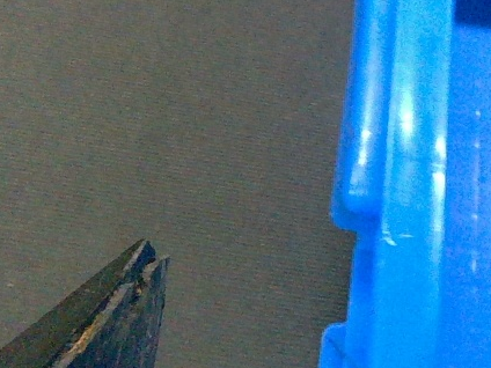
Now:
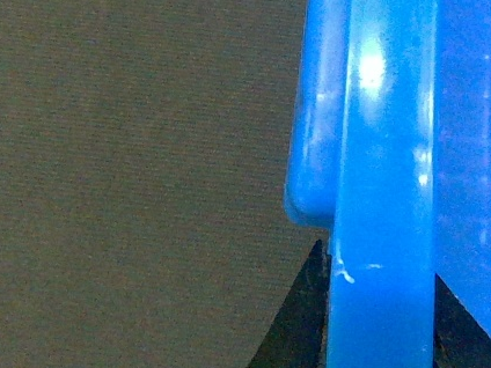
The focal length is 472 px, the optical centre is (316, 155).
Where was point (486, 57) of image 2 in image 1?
[477, 113]
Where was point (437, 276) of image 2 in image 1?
on the gripper
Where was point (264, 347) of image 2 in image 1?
on the gripper
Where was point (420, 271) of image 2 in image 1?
moved
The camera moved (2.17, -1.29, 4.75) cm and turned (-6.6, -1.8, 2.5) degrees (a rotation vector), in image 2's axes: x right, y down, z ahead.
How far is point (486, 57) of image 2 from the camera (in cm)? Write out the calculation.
Same point in image 1: (477, 113)
Lens distortion: small
Without the rotation = (477, 113) rotated by (6.6, 1.8, -2.5) degrees = (494, 49)
Disparity in x = 494 − 486 = 8 px, too small to triangulate
Estimated depth ≈ 24.9 cm
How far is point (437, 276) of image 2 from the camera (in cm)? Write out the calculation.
Same point in image 1: it moves with the camera, so can't triangulate
Estimated depth ≈ 8.0 cm
